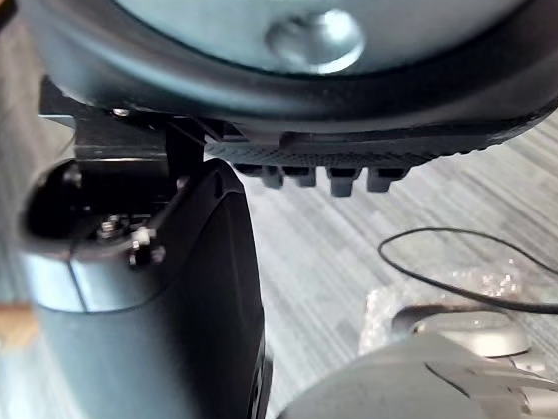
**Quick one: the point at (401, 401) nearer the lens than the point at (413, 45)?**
nope

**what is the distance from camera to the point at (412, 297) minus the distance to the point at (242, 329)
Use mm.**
490mm

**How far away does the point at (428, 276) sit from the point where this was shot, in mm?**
552mm

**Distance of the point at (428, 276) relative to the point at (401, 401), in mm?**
524mm

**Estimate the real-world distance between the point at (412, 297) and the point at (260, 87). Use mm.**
601mm

